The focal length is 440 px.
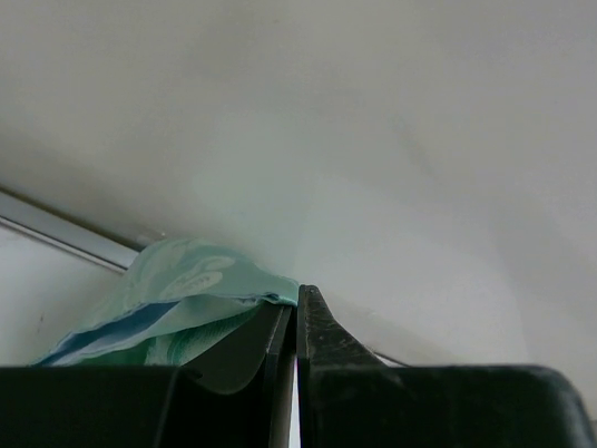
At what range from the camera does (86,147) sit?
0.351 m

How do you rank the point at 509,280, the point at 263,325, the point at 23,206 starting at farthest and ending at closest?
the point at 509,280
the point at 23,206
the point at 263,325

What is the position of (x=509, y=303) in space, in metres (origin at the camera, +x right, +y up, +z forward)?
(0.228, -0.086, 0.457)

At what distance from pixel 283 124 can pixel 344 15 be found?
0.087 metres

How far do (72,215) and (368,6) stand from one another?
0.331 metres

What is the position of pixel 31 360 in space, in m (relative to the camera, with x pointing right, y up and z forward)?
(-0.210, -0.107, 0.342)

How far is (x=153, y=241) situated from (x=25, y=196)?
11.9 centimetres

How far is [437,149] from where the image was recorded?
1.014 feet

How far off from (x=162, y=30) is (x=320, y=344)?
0.792ft

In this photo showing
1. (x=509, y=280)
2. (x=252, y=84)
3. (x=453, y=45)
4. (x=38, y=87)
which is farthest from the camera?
(x=509, y=280)

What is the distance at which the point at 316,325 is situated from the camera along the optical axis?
101 mm

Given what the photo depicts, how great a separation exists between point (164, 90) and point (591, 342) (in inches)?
21.41

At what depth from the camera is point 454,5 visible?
232 mm

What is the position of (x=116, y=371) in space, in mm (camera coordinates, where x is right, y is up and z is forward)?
(-14, -12, 34)

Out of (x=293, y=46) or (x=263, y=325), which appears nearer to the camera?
(x=263, y=325)

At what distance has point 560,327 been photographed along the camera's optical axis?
483 millimetres

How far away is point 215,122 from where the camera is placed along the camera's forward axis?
0.316 m

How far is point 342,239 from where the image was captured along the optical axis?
403 mm

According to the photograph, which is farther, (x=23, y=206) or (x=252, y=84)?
(x=23, y=206)

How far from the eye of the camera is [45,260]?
1.253ft

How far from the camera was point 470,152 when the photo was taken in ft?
1.007

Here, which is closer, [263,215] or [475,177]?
[475,177]

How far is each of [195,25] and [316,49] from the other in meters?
0.072
